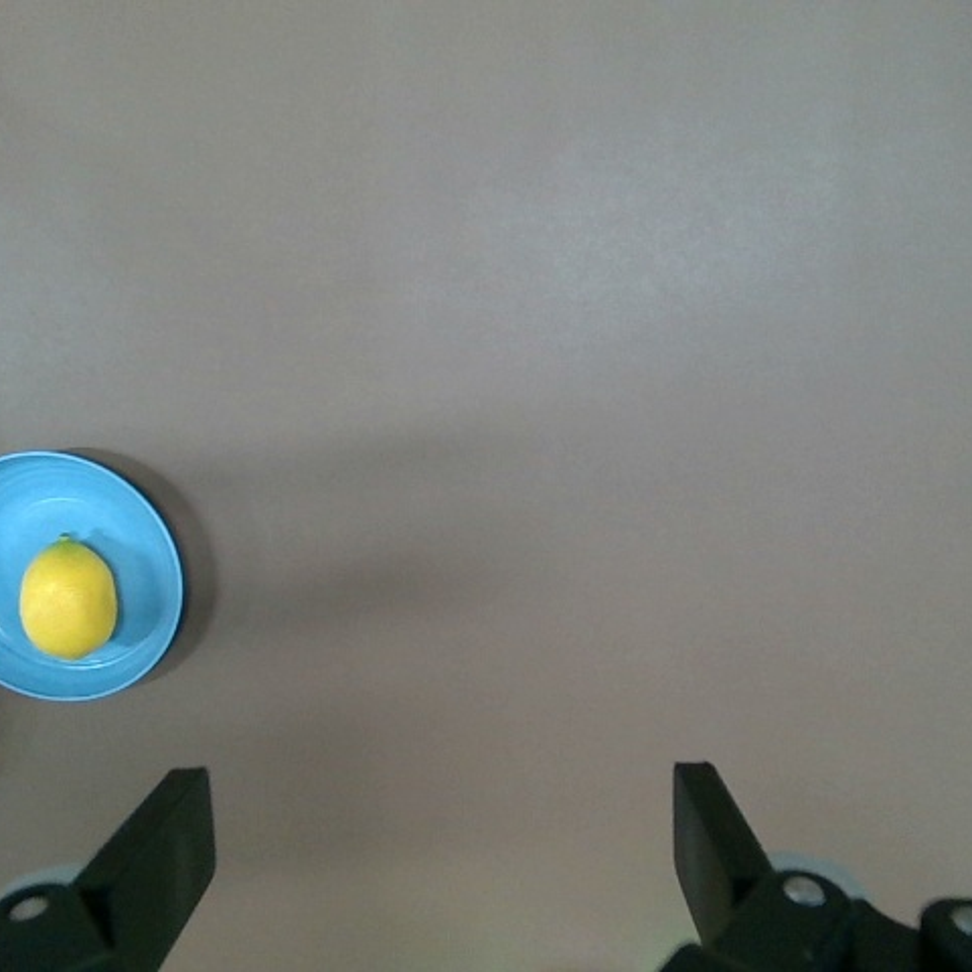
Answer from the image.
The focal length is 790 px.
Suppose a drawer is sized exactly for the blue plate at (9, 507). Could the lemon go in it?
=> yes
If someone assumed the lemon was exactly as large as the blue plate at (9, 507), would they underestimate or overestimate the size of the lemon?
=> overestimate
To slide the blue plate at (9, 507) away from the centre of the photo, which side of it should I push, left or right?
=> right
